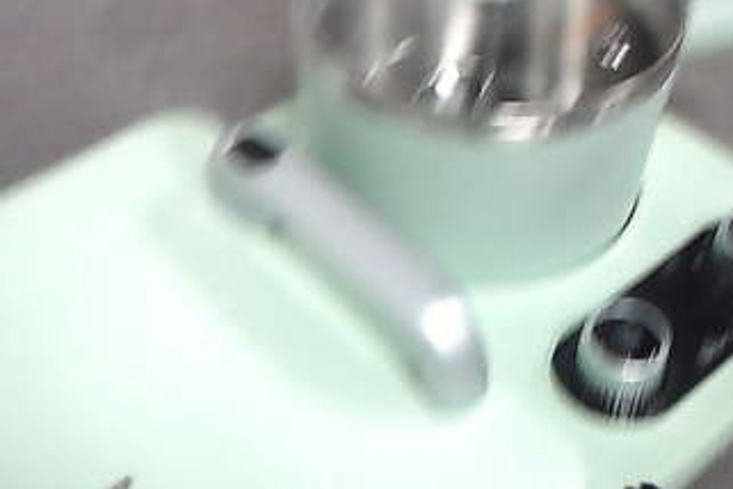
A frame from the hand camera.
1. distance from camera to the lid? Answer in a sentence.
The depth at the lid is 402 millimetres.
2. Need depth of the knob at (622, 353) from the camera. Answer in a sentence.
From the viewpoint of this photo, the knob at (622, 353) is 386 millimetres away.
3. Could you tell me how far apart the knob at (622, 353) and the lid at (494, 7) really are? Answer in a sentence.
The direct distance between the knob at (622, 353) and the lid at (494, 7) works out to 141 millimetres.
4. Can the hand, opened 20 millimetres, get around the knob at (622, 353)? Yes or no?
No.
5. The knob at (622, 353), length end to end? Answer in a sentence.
In the real world, the longest dimension of the knob at (622, 353) is about 45 millimetres.
